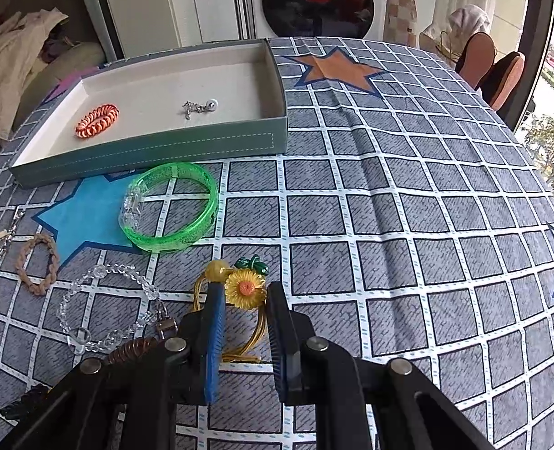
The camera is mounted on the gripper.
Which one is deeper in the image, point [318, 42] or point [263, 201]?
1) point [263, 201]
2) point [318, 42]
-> 2
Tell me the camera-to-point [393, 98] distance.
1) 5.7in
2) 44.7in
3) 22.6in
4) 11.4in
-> 4
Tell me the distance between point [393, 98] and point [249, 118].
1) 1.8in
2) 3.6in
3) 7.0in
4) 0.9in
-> 3
